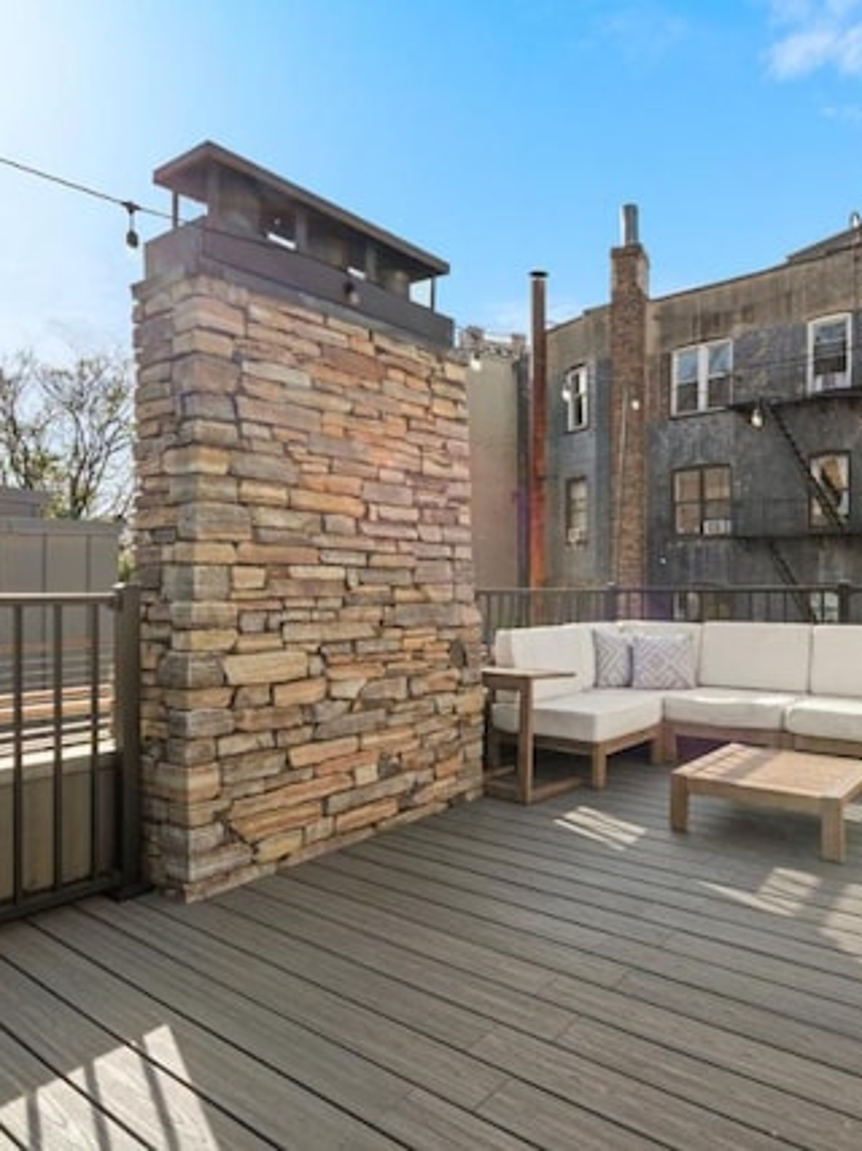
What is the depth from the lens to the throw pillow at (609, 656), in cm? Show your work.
Opposite edges: (611, 625), (614, 688)
Real size parallel to the image plane ≈ 41.9 cm
Apparent size = √((614 - 611)² + (688 - 625)²) = 63 px
Focal length ≈ 760 px
Depth = focal length × real size / apparent size = 760 × 41.9 / 63 = 505.5 cm
